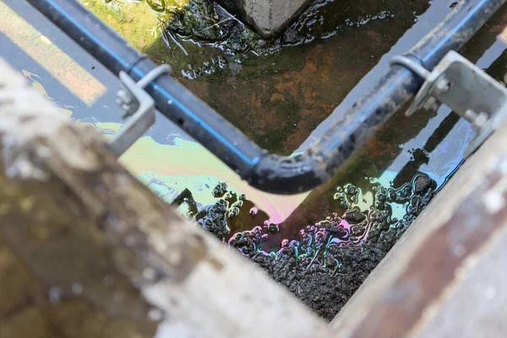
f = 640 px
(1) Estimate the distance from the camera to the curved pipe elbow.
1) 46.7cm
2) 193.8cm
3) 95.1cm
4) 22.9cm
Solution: 3
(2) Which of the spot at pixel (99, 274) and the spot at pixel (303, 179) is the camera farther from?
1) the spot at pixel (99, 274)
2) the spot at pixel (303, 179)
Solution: 2
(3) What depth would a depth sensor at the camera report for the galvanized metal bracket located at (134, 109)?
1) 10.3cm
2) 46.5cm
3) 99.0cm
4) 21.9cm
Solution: 3
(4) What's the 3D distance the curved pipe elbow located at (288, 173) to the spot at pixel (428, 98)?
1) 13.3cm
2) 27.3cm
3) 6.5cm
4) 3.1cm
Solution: 2
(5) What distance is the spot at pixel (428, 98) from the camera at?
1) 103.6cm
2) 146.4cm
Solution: 1
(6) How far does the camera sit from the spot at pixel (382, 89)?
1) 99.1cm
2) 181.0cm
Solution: 1
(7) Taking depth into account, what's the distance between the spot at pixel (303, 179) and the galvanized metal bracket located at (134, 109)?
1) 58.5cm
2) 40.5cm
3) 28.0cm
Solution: 3
